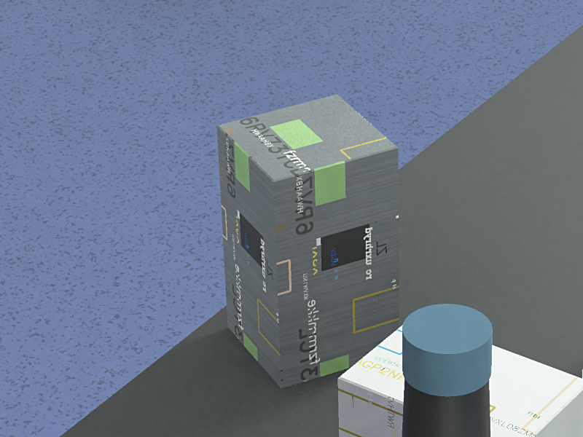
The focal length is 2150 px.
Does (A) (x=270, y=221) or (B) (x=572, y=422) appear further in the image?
(A) (x=270, y=221)

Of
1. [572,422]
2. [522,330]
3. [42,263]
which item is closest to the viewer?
[572,422]

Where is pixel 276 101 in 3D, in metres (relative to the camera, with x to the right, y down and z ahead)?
(-0.023, -0.179, 3.288)

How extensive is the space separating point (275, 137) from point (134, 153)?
1999 mm

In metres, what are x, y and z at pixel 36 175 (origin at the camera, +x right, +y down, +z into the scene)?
(-0.369, -0.063, 3.114)

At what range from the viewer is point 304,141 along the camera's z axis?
1.17m

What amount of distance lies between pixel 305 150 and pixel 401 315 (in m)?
0.15

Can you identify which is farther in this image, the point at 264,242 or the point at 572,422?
the point at 264,242

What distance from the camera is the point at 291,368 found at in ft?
3.94

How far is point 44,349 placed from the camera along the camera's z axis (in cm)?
273.0

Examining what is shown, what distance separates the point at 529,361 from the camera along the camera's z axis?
94.8cm

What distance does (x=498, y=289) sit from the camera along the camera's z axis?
4.220 ft

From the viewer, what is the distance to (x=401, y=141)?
10.393 feet

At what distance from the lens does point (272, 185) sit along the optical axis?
1.14m

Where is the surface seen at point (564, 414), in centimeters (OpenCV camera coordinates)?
(11.7, 8.4, 92.1)

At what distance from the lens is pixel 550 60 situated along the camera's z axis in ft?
5.06

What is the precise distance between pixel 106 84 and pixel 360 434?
2442 millimetres

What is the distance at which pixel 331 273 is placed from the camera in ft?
3.88

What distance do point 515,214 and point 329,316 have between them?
0.696ft

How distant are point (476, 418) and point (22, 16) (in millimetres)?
2927

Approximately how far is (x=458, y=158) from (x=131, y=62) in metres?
2.04

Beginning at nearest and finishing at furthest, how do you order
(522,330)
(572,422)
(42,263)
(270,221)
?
(572,422), (270,221), (522,330), (42,263)
